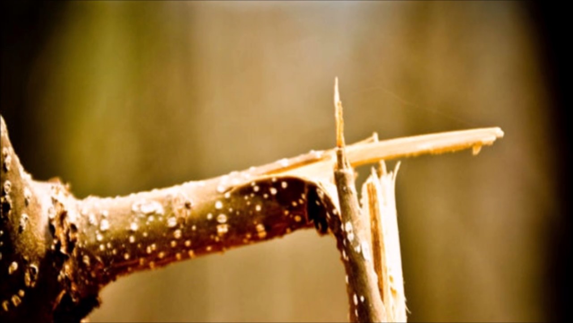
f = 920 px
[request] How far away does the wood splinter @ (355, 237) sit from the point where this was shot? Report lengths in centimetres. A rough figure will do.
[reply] 19 centimetres.
